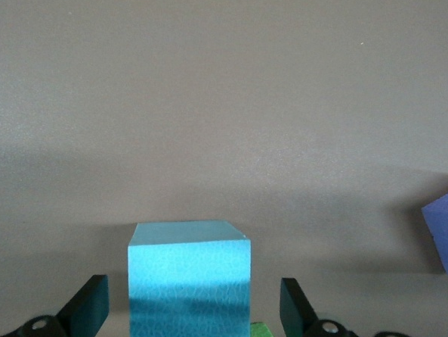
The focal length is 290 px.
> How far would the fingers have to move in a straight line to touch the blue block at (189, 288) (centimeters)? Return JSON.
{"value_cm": 3.2}
